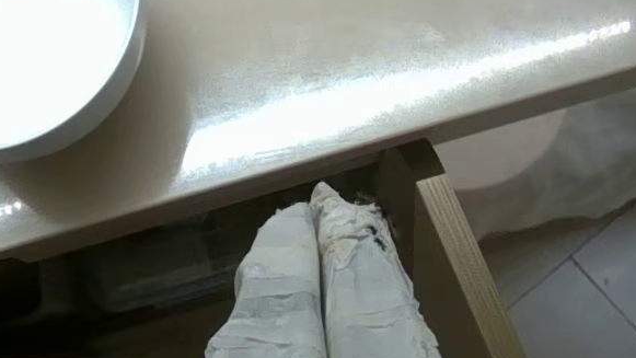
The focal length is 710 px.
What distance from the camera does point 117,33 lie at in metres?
0.291

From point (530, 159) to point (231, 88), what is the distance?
0.537 metres

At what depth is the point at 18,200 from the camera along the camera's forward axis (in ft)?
0.958

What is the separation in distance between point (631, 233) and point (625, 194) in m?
0.370

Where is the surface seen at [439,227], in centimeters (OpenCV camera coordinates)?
(5.6, 2.3, 32.9)

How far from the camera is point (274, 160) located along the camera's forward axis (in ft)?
0.982

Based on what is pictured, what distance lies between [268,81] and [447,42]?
0.077 meters

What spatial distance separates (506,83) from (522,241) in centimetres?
100.8

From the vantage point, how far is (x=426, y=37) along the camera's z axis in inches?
12.38

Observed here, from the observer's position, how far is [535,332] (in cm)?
122.7

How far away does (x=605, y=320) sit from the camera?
1235 millimetres

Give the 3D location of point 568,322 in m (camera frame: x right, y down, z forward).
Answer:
(0.432, 0.250, 1.234)

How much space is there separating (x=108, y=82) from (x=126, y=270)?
693 millimetres

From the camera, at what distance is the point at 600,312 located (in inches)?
48.76

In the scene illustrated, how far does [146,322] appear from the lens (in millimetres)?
1074

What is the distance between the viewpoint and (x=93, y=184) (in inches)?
11.60

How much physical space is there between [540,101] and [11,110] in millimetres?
220

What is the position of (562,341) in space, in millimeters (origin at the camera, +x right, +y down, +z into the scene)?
(419, 281, 1226)
